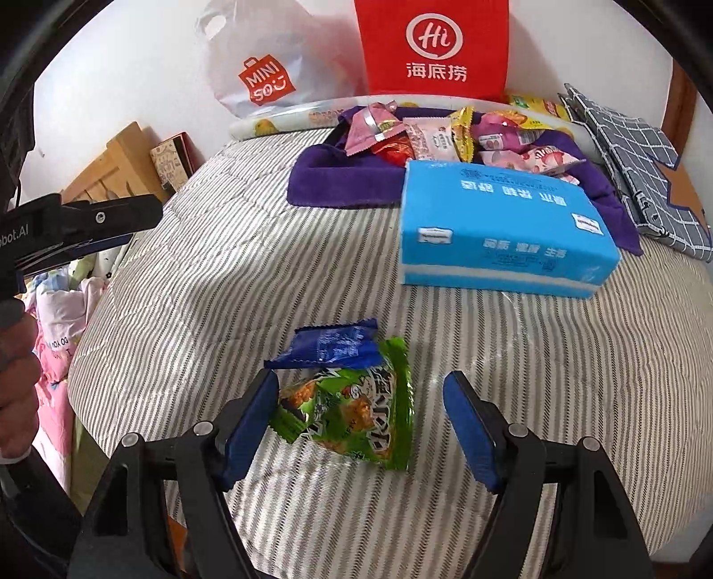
Prompt: What distance separates point [535, 195] from the camera? Roughly is fine. Spell it out.
Response: fifteen centimetres

Prompt: How far do you reckon point [520, 204] is from point [157, 268]? Roughly is fine. Spell it out.
Response: thirty-six centimetres

Prompt: quick q: point [312, 162] farther from cam than point [520, 204]? (yes/no)
Response: yes

Prompt: Tell me whether point [242, 320] is closer to the camera than point [143, 303]. (yes/no)
Response: yes

Prompt: Tell me which of point [157, 268] and point [206, 180] is more distant from the lens.
Response: point [206, 180]

Prompt: What's the length of the vector from point [535, 195] to point [206, 180]? Roughly is fine. Spell it out.
Response: forty-four centimetres

